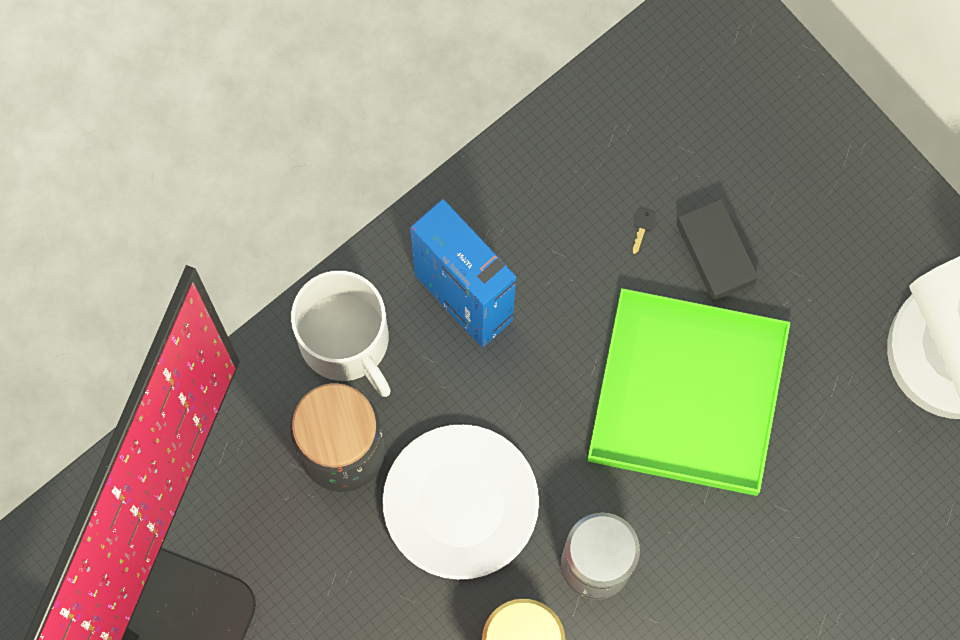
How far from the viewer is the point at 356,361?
2171mm

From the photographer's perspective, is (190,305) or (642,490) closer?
(190,305)

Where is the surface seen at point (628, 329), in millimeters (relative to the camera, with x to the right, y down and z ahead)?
(143, 9, 2252)

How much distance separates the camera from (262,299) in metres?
3.188

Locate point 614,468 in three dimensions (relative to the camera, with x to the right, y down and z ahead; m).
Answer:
(0.128, 0.141, 2.226)

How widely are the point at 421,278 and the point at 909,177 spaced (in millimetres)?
487

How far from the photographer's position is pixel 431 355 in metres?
2.249

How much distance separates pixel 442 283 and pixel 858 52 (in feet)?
1.839

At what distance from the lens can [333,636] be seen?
2.190 metres

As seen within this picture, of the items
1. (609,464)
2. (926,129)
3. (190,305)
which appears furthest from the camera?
(926,129)

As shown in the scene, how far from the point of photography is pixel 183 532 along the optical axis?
87.05 inches

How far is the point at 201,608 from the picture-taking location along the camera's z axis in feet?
7.170

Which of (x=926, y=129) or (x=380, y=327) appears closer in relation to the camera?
(x=380, y=327)

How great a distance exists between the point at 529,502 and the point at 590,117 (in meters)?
0.389

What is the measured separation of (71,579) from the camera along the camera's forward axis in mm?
1742

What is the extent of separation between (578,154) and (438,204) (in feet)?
0.812

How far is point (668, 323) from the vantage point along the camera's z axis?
2.254 metres

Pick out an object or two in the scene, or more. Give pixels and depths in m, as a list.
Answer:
- tray (689,392): 2.239 m
- key (642,226): 2.275 m
